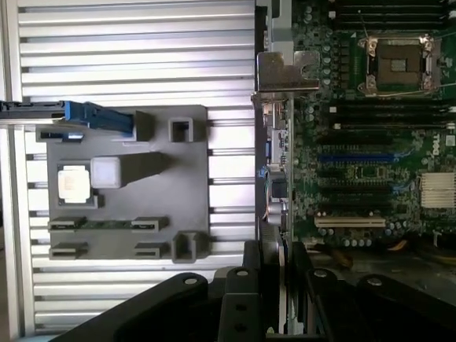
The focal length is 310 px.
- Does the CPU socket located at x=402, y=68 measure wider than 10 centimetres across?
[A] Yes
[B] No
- [B]
